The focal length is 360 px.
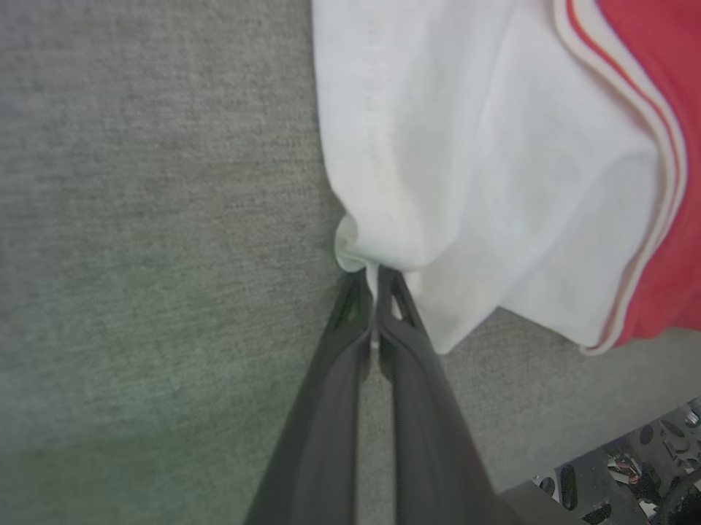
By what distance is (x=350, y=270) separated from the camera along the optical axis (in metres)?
0.09

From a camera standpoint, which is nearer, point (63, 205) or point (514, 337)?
point (63, 205)

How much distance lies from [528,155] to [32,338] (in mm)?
130

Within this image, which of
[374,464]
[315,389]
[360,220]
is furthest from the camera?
[374,464]

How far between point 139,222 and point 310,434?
0.06 m

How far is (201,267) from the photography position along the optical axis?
8.3cm

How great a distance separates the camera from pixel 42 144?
70 millimetres

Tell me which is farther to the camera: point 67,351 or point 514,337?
point 514,337

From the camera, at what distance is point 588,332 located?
0.12 metres

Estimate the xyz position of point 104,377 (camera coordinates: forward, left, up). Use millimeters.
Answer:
(83, 57, -27)

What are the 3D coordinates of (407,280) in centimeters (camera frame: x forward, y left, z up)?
(9.9, -1.6, -0.5)

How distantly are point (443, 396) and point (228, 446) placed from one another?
0.06 m

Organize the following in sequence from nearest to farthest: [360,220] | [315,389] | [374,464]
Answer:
1. [315,389]
2. [360,220]
3. [374,464]

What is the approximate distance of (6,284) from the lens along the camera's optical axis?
74 millimetres

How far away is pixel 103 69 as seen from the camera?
0.228ft

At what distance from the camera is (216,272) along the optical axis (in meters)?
0.08

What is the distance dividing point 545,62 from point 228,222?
95 mm

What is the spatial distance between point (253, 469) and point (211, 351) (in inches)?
1.53

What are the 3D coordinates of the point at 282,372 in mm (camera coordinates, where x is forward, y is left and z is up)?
(95, 18, -29)

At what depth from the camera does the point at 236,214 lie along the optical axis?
82 mm

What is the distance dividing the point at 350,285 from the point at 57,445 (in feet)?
0.26

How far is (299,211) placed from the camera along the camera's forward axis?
0.281ft

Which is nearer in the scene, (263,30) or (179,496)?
(263,30)
